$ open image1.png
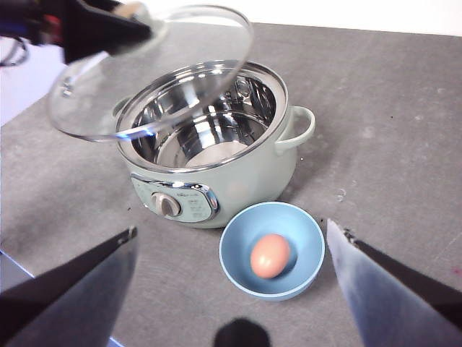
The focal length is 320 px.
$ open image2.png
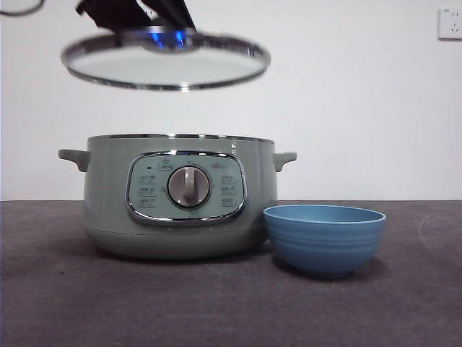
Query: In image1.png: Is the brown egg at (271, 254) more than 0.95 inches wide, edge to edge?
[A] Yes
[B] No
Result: [A] Yes
